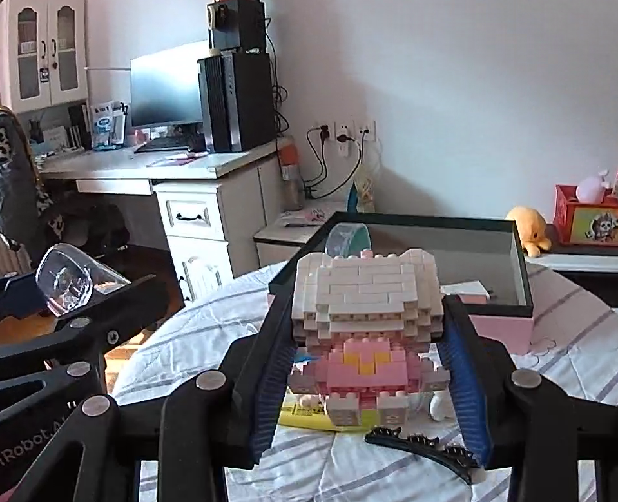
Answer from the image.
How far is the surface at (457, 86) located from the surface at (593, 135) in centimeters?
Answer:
54.9 cm
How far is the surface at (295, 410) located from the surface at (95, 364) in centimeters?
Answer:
24.1 cm
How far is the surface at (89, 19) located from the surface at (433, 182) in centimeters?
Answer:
223.3 cm
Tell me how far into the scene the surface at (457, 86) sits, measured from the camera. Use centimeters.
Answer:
127.6 cm
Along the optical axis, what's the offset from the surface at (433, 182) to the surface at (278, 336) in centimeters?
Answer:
-136.2 cm
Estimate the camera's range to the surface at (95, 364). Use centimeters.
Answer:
9.8 cm
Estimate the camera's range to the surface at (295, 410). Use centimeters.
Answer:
31.2 cm
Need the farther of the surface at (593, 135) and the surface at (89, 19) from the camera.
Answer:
The surface at (89, 19)
